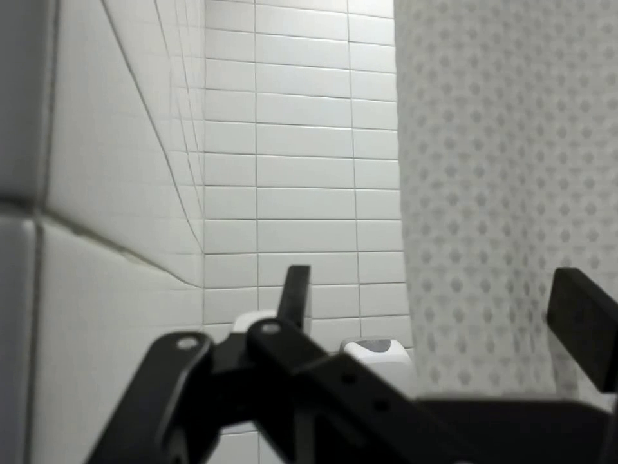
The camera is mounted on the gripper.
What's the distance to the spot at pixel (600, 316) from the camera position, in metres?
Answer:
0.125 m
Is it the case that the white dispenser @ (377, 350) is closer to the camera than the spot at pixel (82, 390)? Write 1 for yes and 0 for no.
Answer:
0
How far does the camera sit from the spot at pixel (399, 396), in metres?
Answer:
0.085 m
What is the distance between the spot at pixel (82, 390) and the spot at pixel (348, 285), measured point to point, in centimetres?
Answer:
102.6 cm
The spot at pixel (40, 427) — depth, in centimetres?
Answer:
11.0 cm
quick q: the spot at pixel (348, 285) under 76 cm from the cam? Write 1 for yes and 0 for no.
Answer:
0
